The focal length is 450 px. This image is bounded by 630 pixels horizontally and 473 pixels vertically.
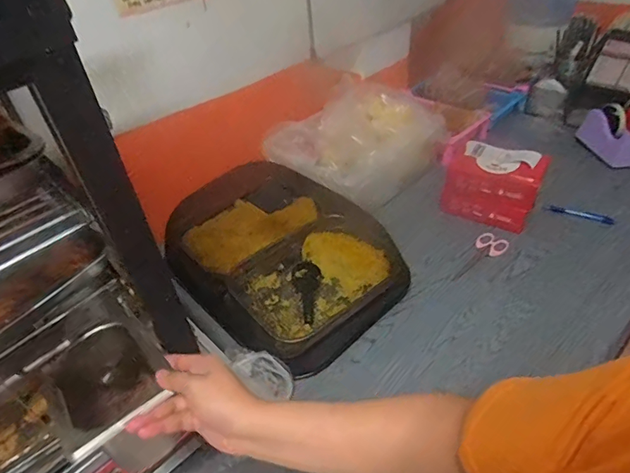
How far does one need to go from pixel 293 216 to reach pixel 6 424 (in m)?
0.622

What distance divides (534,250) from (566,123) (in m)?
0.491

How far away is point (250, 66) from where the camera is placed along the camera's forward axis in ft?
3.920

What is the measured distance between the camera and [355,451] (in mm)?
387

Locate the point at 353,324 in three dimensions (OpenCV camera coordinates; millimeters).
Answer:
(67, 151, 773)

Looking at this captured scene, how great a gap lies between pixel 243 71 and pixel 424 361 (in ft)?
2.869

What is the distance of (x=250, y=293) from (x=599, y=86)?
1.071 metres

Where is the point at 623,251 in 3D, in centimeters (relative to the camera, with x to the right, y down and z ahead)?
(72.8, 3.5, 106.5)

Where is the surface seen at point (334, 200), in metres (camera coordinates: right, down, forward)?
(0.038, -0.071, 0.880)

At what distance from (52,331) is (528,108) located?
4.453ft

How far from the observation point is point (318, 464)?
39.1 cm

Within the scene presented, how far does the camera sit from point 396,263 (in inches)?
33.35

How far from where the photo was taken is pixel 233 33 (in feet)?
3.788

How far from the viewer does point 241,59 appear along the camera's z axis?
118.6 centimetres

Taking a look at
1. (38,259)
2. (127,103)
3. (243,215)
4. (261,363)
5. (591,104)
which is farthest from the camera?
(591,104)

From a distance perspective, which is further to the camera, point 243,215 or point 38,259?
point 243,215

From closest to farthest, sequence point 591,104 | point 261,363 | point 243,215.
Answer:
point 261,363 → point 243,215 → point 591,104

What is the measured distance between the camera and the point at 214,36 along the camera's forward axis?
3.689 ft

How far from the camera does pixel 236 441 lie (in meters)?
0.397

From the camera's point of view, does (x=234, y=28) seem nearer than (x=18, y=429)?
No

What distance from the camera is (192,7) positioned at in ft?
3.462

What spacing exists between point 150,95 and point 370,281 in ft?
2.234
